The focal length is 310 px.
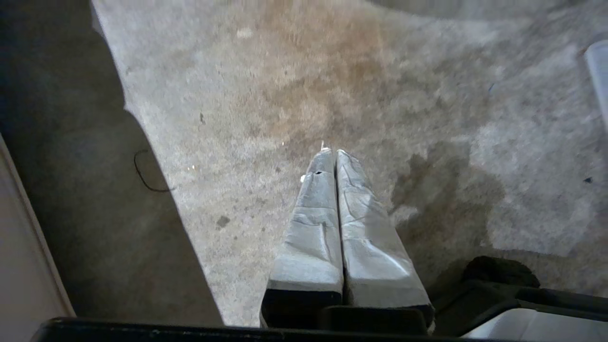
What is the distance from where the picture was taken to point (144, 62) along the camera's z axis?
55.3cm

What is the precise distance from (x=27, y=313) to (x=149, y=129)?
12.57 inches

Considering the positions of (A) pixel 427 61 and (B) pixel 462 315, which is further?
(A) pixel 427 61

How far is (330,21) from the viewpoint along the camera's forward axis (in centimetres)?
55.0

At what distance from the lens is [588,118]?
557mm

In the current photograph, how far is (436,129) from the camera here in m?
0.558

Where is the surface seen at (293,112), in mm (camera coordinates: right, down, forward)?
(-20, -115, 556)

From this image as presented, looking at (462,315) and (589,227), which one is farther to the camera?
(589,227)

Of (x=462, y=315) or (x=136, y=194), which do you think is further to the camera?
(x=136, y=194)

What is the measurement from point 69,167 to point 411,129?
0.631 m

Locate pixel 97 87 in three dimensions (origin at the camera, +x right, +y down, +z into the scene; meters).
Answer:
(-0.378, -0.161, 0.555)

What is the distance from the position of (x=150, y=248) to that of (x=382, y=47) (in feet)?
1.841

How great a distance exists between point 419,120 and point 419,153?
0.195ft

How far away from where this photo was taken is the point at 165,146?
55.9 centimetres

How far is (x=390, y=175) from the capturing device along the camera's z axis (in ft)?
1.841

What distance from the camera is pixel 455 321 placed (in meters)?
0.355

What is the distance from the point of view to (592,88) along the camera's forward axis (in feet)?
1.820

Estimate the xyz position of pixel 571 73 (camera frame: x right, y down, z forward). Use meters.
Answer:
(0.486, -0.186, 0.554)

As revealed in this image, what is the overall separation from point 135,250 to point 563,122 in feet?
2.699

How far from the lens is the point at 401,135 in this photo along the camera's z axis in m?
0.558

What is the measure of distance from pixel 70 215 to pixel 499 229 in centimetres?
79.6
